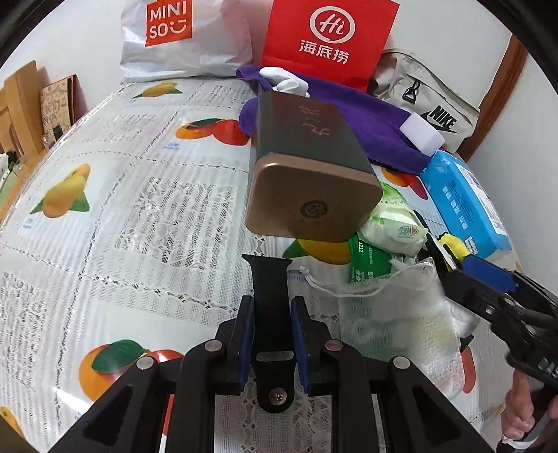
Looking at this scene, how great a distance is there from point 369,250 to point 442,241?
93 millimetres

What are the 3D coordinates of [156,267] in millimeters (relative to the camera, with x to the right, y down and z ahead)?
(-75, 24, 121)

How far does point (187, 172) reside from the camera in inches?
6.97

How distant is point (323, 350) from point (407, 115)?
0.501m

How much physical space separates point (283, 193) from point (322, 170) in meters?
0.026

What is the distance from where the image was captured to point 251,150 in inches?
6.88

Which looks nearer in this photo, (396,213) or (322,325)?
(322,325)

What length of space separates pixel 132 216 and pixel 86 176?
0.084 m

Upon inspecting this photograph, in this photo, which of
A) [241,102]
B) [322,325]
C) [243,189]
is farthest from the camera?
[241,102]

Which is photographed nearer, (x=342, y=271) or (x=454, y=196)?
(x=342, y=271)

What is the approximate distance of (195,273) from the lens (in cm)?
12.7

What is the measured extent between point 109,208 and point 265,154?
0.126m

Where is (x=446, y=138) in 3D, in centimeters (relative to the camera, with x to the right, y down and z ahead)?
(42.9, -23.7, 42.3)

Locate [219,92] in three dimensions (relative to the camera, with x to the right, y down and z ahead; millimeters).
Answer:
(-90, -212, 296)

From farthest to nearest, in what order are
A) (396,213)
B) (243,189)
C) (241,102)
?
(241,102) > (243,189) > (396,213)

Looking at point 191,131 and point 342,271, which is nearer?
point 342,271

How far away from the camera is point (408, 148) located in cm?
24.2

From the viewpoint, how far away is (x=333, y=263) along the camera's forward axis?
156mm

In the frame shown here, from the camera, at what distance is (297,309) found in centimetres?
10.1

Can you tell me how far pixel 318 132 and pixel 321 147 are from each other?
0.020 meters

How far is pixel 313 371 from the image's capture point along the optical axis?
0.065 metres

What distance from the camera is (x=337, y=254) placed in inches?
6.34

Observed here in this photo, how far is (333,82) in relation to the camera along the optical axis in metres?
0.349
